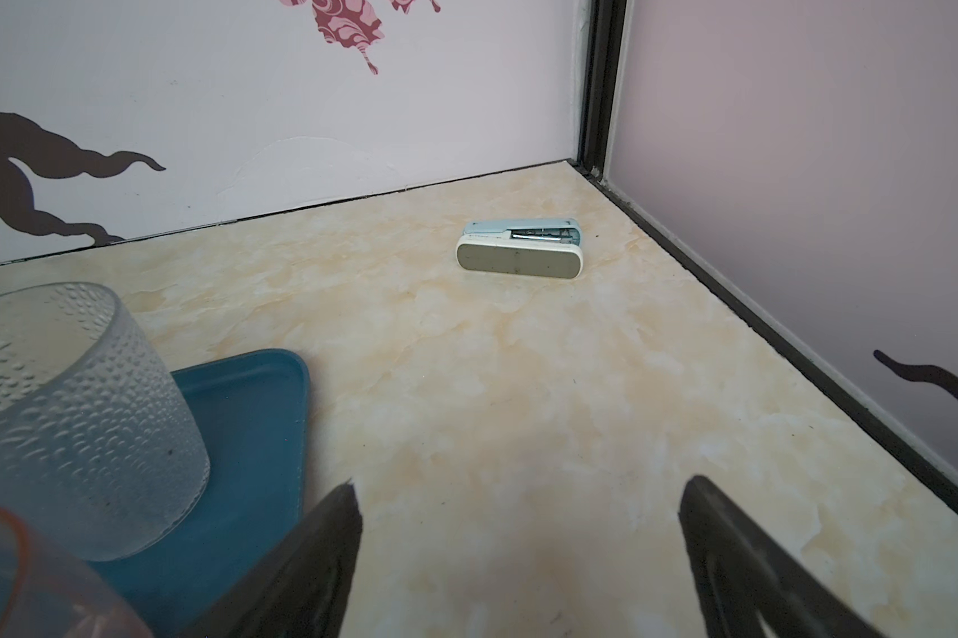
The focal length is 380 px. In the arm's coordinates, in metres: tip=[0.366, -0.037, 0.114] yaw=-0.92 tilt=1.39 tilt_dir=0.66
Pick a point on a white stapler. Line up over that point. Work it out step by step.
White stapler: pixel (518, 251)
Going straight down, the gripper lands at: (531, 631)
Gap right in the image ≈ -0.010 m
Gap up in the image ≈ 0.223 m
Image right, in the arm's axes = (cos(yaw), sin(yaw)) = (cos(-0.92), sin(-0.92)) = (0.606, -0.796)
Image up, in the arm's axes = (-sin(yaw), cos(yaw)) = (0.796, 0.606)
Move = gap right · image right + gap up · image up = -0.010 · (0.606, -0.796) + 0.223 · (0.796, 0.606) = (0.171, 0.143) m
New position = tip + move = (0.366, -0.037) + (0.171, 0.143) = (0.537, 0.106) m
Distance to move = √(0.171² + 0.143²) = 0.223 m
Lined up before the move (within 0.02 m)? 0.223 ≥ 0.02, so no
